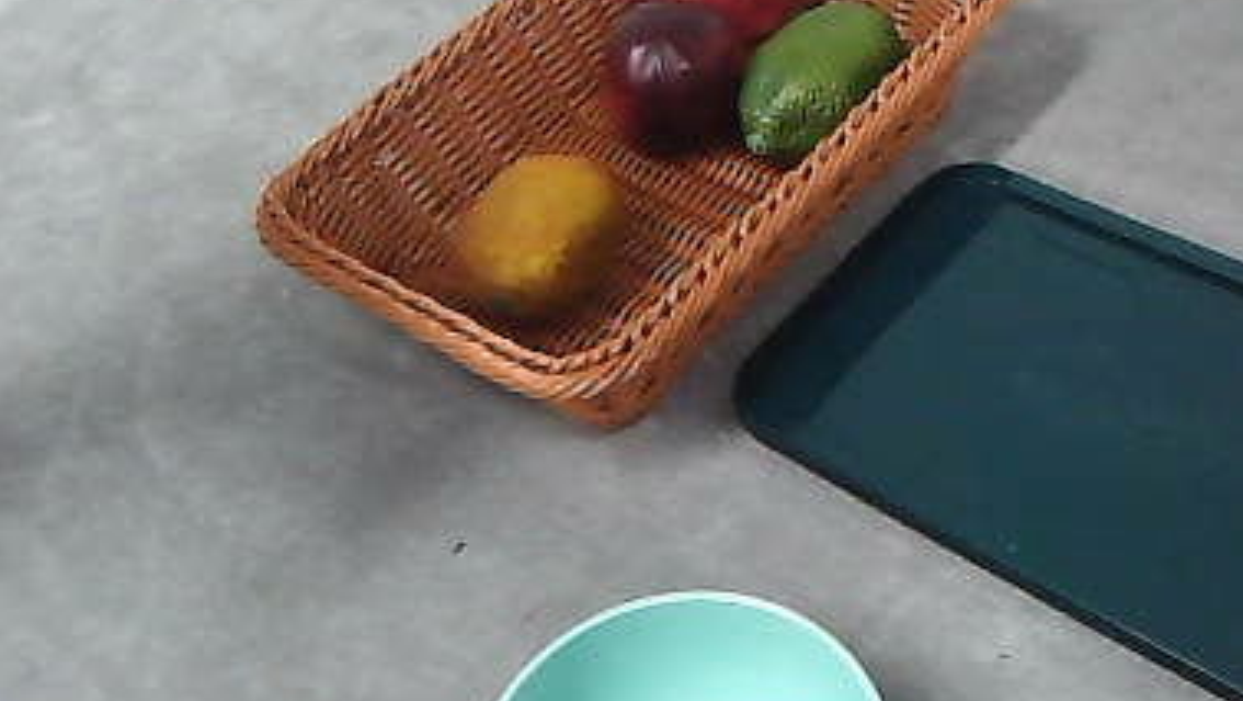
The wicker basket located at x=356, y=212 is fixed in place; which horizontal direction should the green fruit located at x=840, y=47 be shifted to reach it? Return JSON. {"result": "left"}
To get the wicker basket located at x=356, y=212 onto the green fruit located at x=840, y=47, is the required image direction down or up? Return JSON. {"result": "up"}
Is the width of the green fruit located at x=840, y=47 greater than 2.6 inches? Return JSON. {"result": false}
